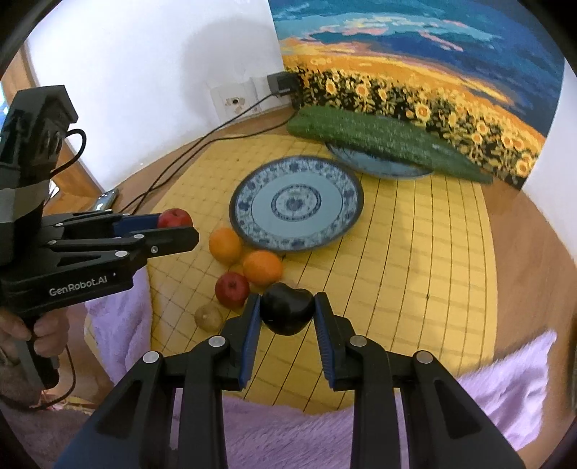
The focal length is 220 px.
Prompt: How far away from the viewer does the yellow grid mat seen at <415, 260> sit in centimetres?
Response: 18.9

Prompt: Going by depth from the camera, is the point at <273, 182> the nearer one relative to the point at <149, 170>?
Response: yes

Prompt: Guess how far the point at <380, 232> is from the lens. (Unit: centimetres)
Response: 21.2

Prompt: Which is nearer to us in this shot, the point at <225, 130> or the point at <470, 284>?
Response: point at <470, 284>

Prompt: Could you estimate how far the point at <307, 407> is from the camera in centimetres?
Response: 13.4

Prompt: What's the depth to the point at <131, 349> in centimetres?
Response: 15.2

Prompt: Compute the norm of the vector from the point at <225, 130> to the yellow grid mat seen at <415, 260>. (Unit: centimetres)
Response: 42.5

